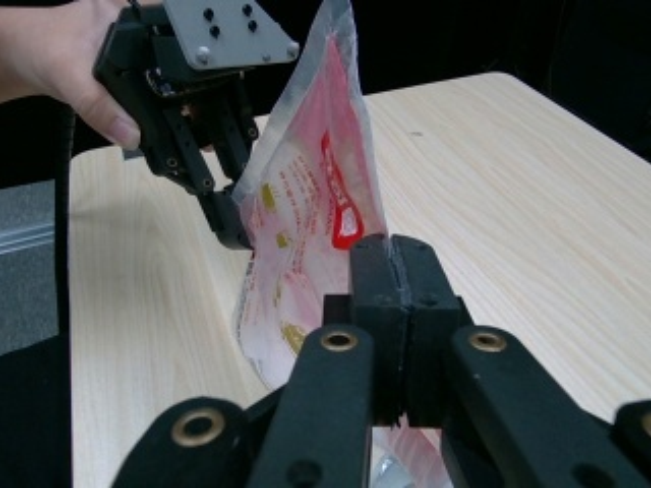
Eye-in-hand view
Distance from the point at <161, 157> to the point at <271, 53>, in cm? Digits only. 8.3
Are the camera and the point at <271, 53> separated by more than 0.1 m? Yes.
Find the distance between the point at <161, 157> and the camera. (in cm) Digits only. 24.6
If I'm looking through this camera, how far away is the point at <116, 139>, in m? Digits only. 0.245
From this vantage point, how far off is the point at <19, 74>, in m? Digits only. 0.278
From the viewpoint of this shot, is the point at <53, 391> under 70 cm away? Yes.
